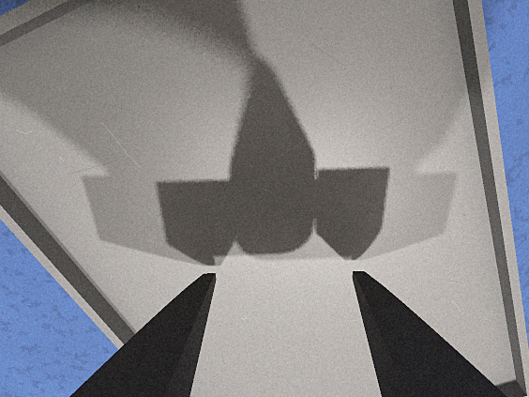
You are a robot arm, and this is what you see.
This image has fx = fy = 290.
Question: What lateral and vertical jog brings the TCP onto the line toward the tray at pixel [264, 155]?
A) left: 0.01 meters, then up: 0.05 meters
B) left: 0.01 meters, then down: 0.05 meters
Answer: A

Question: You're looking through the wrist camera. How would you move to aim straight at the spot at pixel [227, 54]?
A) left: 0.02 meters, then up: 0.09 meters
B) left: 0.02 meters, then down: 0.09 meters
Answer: A

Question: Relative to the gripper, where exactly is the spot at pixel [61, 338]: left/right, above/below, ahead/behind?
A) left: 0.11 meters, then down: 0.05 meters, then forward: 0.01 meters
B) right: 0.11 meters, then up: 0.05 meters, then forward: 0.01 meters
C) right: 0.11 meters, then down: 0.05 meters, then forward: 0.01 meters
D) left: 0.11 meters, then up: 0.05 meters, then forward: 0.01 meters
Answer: A

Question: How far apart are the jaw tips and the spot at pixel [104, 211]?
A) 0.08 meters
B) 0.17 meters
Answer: A

